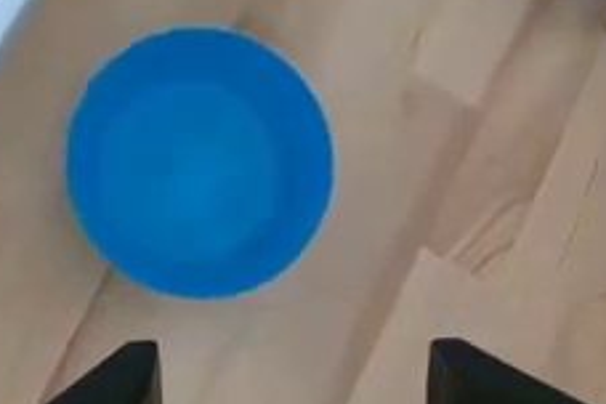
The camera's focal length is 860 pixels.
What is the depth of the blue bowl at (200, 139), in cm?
38.8
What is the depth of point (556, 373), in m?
0.465
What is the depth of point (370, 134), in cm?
44.6
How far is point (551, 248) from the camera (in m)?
0.466
